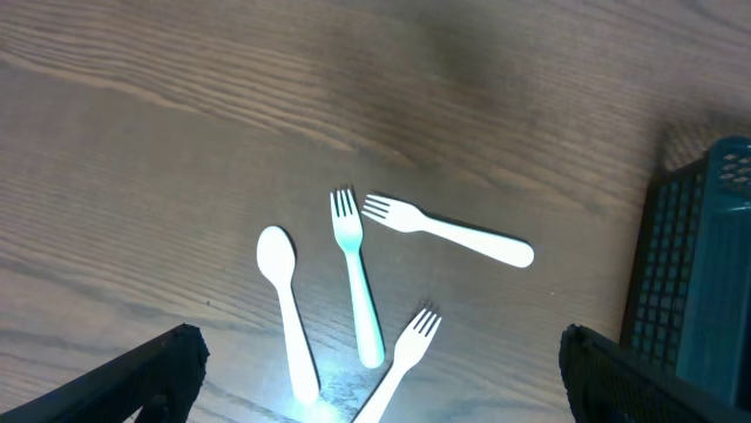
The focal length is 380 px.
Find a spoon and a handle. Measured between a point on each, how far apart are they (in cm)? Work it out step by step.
Spoon: pixel (275, 254), depth ~ 35.1 cm
Handle: pixel (371, 348), depth ~ 33.8 cm
Offset in the image plane ~ 12.1 cm
Depth offset = 35.1 - 33.8 = 1.3 cm
Straight-line distance = sqrt(offset in the image plane**2 + depth offset**2) = sqrt(12.1**2 + 1.3**2) = 12.2 cm
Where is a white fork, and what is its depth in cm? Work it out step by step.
Pixel: (394, 213)
Edges: (365, 204), (531, 259)
Size in the image = sqrt((531 - 365)**2 + (259 - 204)**2) = 175 px
True size ~ 16.0 cm
Depth = focal length * true size / size in the image = 380 * 16.0 / 175 = 34.7 cm
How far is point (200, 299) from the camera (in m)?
0.35
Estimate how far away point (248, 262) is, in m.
0.35
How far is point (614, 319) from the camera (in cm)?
34.3
